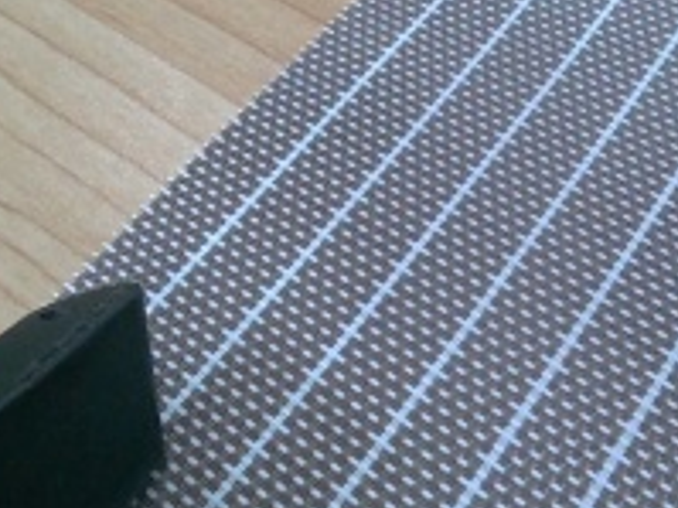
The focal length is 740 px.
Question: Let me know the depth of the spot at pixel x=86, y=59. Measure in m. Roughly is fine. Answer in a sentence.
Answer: Relative to the camera, the spot at pixel x=86, y=59 sits at a depth of 0.13 metres.

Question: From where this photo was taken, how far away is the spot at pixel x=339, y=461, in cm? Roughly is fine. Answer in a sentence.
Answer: Along the camera's viewing axis, the spot at pixel x=339, y=461 is 10 centimetres out.

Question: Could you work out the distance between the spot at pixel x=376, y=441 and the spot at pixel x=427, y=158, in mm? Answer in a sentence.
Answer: Measured point to point, the spot at pixel x=376, y=441 and the spot at pixel x=427, y=158 are 45 millimetres apart.

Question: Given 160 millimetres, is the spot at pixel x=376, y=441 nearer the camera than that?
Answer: Yes.

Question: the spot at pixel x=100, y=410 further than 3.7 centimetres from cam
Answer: Yes.

